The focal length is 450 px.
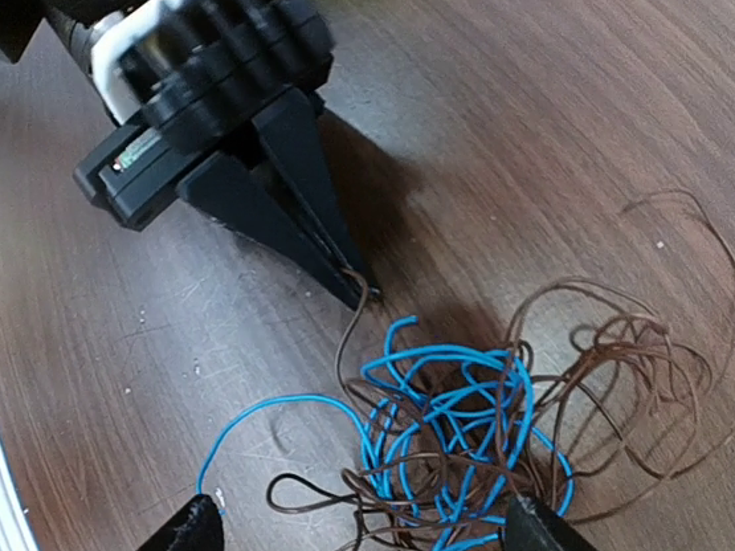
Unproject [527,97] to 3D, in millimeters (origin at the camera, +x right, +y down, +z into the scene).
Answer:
(72, -80, 183)

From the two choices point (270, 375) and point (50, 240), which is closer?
point (270, 375)

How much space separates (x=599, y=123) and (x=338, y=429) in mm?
173

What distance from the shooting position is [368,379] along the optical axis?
176mm

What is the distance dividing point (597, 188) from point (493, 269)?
2.25 inches

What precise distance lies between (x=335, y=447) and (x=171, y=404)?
0.289 ft

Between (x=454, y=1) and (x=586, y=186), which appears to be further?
(x=454, y=1)

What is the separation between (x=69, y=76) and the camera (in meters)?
0.292

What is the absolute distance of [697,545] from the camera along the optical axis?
126mm

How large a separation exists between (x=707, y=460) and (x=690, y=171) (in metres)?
0.121

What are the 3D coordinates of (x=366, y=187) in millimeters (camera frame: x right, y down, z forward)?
(-1, -39, 196)

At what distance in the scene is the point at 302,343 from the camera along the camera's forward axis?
0.189 m

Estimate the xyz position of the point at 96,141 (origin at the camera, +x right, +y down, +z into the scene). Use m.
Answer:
(-0.184, -0.092, 0.258)

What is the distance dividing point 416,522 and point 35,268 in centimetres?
28.8

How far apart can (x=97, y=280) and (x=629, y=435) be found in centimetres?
28.1

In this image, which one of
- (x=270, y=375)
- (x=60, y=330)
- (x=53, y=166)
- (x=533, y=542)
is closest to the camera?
(x=533, y=542)

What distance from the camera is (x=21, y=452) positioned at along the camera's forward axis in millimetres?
230

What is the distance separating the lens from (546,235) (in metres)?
0.171

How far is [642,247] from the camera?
0.158m

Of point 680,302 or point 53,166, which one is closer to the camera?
point 680,302

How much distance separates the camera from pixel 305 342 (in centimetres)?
18.9

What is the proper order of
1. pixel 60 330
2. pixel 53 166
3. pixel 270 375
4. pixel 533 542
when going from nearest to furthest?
pixel 533 542, pixel 270 375, pixel 60 330, pixel 53 166

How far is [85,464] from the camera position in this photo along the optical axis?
21.1cm
